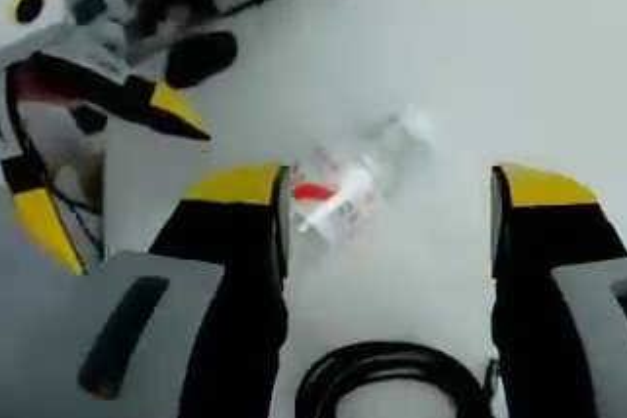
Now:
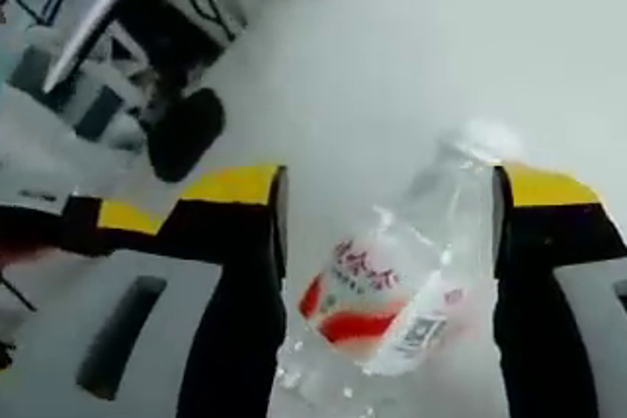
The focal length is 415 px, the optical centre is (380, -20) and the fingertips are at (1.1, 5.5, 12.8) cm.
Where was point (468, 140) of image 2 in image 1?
[405, 115]
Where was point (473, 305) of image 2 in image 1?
[380, 210]
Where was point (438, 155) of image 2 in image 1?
[387, 118]
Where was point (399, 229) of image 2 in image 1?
[350, 144]
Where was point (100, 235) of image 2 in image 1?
[146, 108]
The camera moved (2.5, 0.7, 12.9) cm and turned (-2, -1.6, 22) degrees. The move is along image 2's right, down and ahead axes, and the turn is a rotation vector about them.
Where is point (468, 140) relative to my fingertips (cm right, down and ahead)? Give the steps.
In image 1: (405, 115)
Lens distortion: noticeable, but triangulation still works here
Corrected for the turn = (405, 115) rotated by (2, 1.6, -22) degrees = (462, 79)
Parallax in y = 79 - 140 = -61 px
Pixels from centre = 79 - (-20) = 99 px
Depth = (focal length × move down - pixels from centre × move ahead) / parallax = (415 × 0.7 - 99 × 12.9) / (-61) = (290.5 - 1277.1) / (-61) = -986.6 / (-61) = 16.2 cm
Right of the camera ≈ 3.7 cm
Down from the camera ≈ 6.7 cm
Offset = (right, down, depth) - fingertips = (3.7, 6.7, 16.2) - (1.1, 5.5, 12.8) = (2.6, 1.2, 3.4) cm
Would the fingertips close on that exact spot? no
